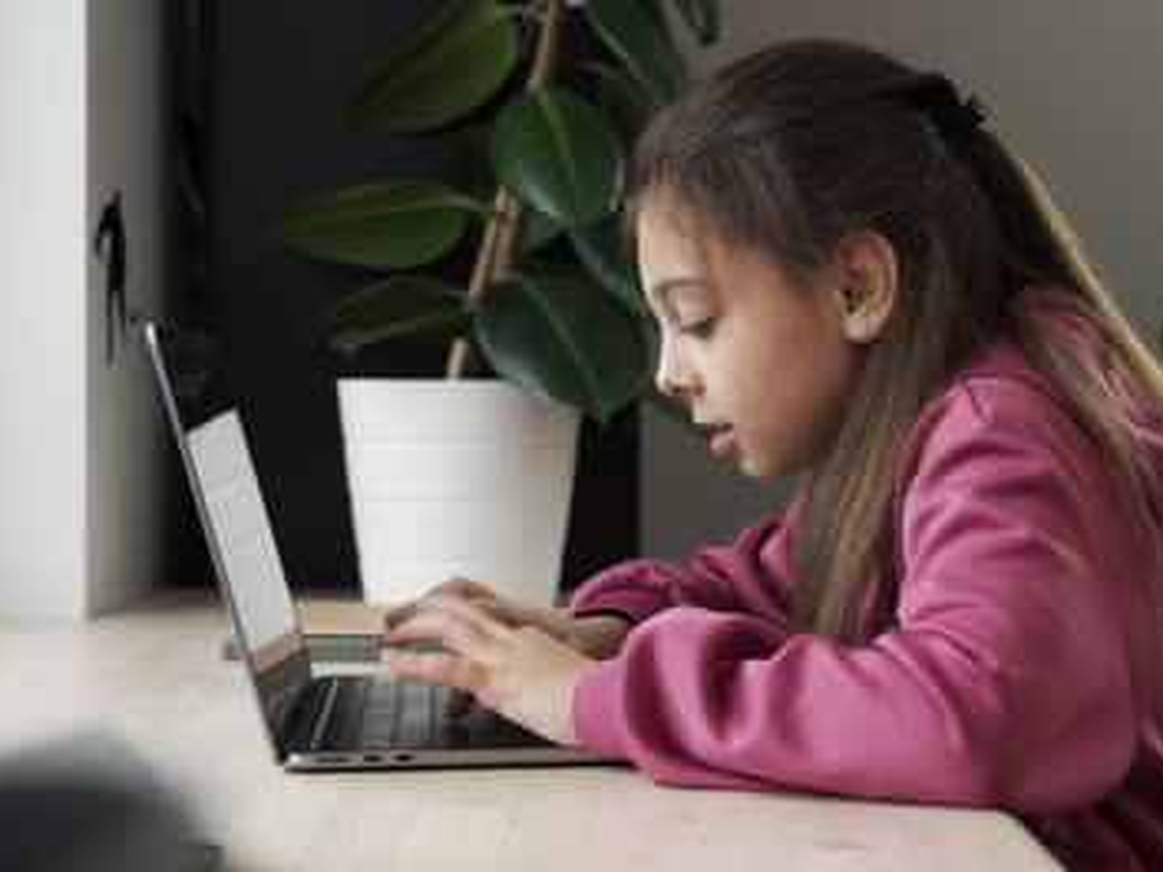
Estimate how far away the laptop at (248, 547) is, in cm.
104.1
